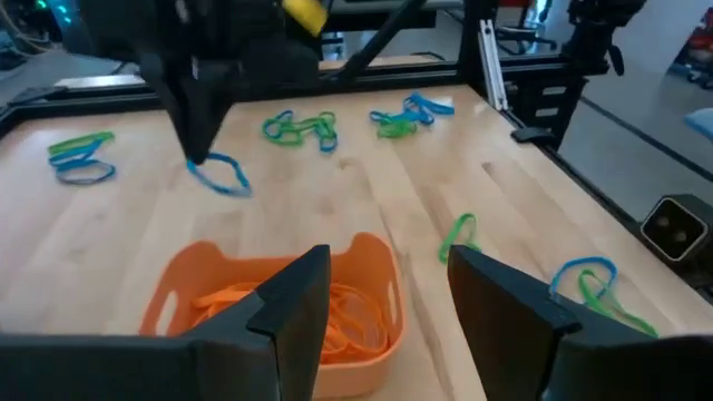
Q: Along the approach vector, what's the offset from the TCP to the orange basket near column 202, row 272?
A: 14 cm
Q: If I wanted my jaws lined up with the orange basket, how far would I slide sideways?
A: Left 13 cm
Q: If I want the jaws centered on the orange basket vertically in the wrist view, how far up or down do I go?
A: Down 8 cm
